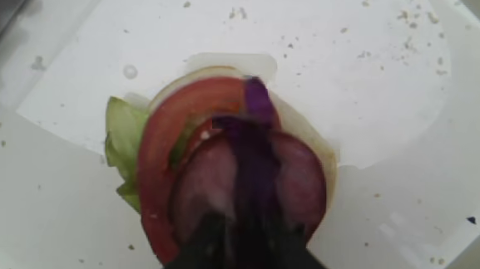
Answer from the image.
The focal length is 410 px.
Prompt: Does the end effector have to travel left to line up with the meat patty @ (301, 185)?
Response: no

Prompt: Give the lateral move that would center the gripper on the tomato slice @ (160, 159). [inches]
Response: From here, 1.2 in left.

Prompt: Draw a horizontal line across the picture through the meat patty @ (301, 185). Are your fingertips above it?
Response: No.

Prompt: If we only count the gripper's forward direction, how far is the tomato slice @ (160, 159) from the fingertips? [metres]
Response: Around 0.041 m to go.

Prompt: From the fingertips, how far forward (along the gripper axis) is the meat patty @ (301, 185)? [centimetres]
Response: About 3.3 cm along the axis.

